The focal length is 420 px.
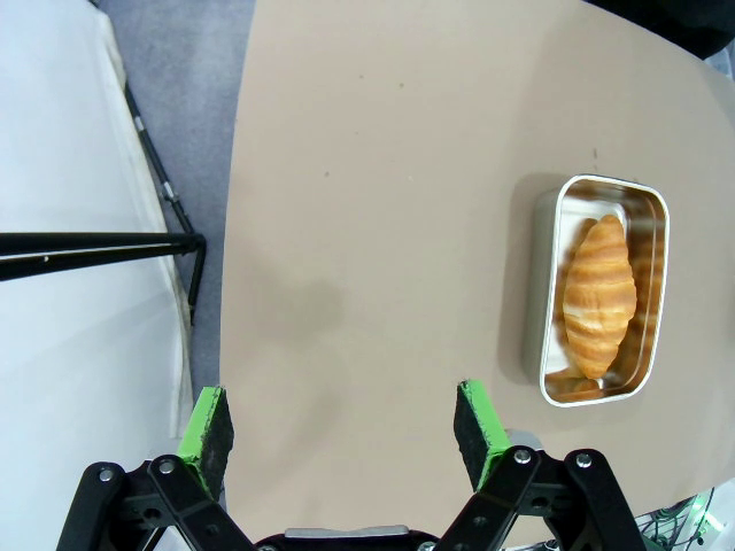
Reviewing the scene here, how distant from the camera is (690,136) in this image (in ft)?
1.139

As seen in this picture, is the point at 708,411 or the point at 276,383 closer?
the point at 276,383

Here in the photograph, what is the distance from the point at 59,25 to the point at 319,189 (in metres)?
1.062

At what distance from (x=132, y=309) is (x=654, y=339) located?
100.6 cm

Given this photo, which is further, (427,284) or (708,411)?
(708,411)

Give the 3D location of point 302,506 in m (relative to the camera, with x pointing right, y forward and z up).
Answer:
(-0.062, 0.352, -0.213)

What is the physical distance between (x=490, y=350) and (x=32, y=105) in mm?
968

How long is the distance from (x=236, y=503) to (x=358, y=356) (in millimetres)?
191

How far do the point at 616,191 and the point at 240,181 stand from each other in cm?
31.5

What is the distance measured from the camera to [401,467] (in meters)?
0.357

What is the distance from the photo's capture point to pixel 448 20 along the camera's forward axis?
31.1 cm

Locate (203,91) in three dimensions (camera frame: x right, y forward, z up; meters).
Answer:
(-0.483, 1.078, 0.562)

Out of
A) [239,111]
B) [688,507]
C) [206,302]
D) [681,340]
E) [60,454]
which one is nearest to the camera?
[239,111]

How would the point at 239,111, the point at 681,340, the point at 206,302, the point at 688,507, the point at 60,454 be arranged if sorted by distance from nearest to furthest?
the point at 239,111, the point at 681,340, the point at 60,454, the point at 688,507, the point at 206,302

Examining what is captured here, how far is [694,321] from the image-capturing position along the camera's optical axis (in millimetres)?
374

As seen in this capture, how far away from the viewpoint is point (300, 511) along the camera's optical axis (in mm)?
353

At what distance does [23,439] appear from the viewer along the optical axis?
464 mm

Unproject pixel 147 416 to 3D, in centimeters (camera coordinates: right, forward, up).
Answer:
(-51.6, 84.9, -31.5)

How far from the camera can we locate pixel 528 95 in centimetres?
32.6

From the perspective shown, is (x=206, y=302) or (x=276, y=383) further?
(x=206, y=302)

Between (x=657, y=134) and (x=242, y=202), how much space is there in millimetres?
412

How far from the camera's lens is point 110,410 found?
721 mm

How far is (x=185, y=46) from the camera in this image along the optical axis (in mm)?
1051
